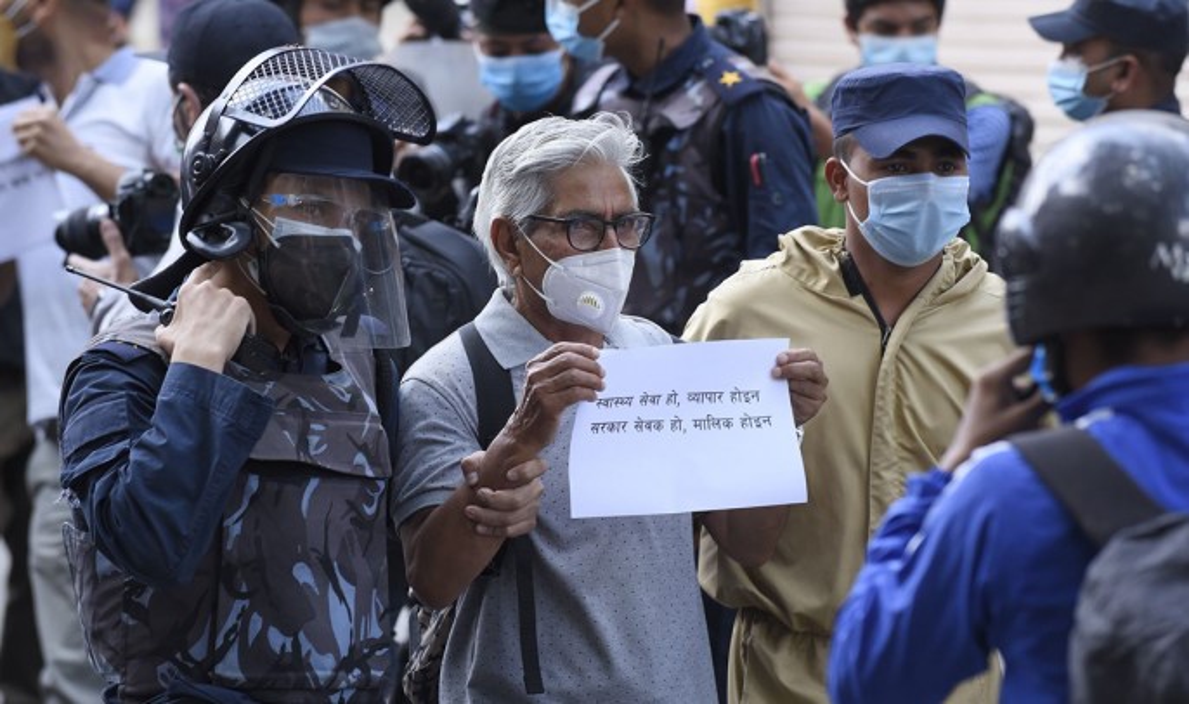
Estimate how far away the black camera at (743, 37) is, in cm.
1300.0
